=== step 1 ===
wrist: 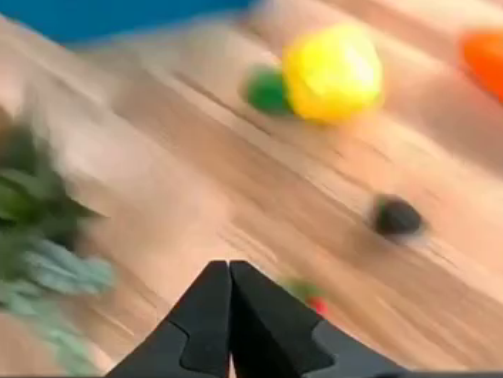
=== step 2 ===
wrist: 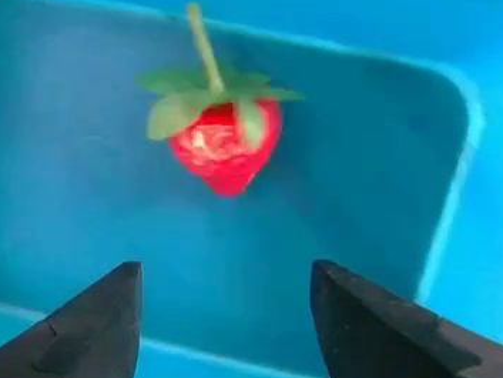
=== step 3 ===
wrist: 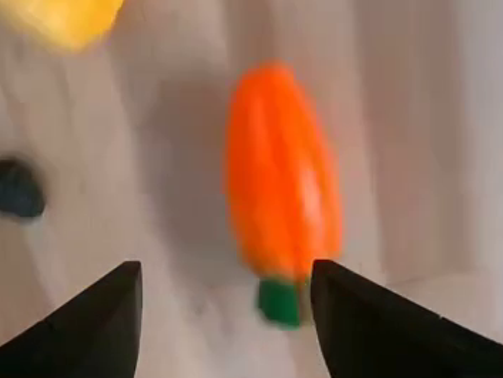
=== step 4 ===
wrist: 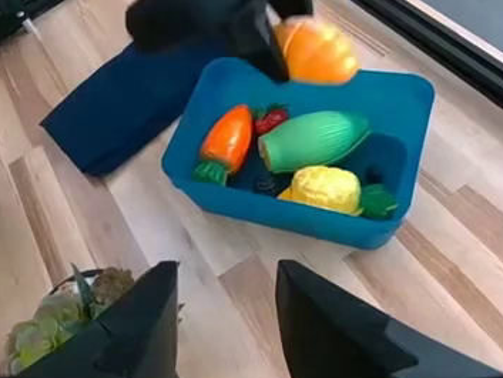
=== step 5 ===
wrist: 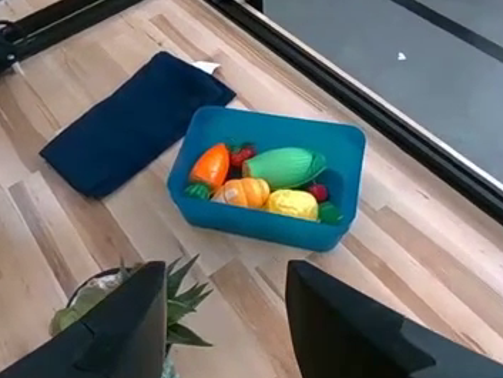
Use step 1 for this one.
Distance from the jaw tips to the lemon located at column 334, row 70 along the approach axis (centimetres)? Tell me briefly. Roughly 15.7 centimetres.
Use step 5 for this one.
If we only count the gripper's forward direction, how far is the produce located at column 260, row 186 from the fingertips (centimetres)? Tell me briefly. 35.6 centimetres ahead.
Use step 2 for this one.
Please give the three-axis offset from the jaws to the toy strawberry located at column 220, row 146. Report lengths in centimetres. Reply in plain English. About 0.2 centimetres to the left, 2.5 centimetres up and 3.0 centimetres forward.
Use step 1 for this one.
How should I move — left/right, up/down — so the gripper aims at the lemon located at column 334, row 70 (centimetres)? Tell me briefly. 6.6 centimetres to the right and 3.4 centimetres up.
